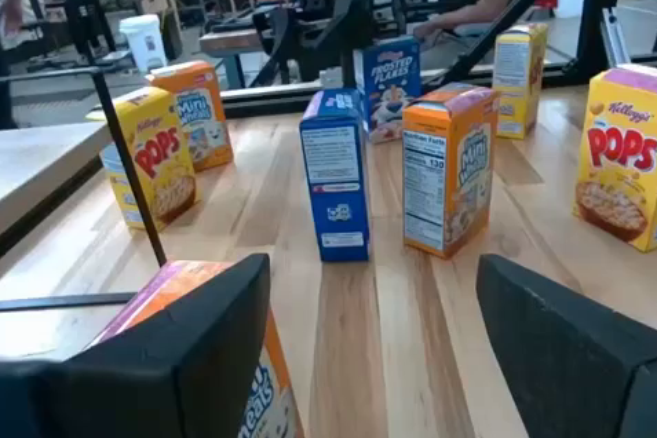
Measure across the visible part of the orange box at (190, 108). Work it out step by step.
True size ≈ 12.8 cm
Edge pixels: (179, 65), (205, 168)
Size in the image = sqrt((205 - 179)^2 + (168 - 65)^2) = 106 px
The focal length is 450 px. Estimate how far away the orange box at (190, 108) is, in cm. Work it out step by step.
Depth = focal length * true size / size in the image = 450 * 12.8 / 106 = 54.3 cm
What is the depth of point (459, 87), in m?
0.34
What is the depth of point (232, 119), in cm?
75.0
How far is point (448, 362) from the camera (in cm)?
27.2
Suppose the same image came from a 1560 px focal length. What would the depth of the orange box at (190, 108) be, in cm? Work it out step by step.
Depth = focal length * true size / size in the image = 1560 * 12.8 / 106 = 188.4 cm
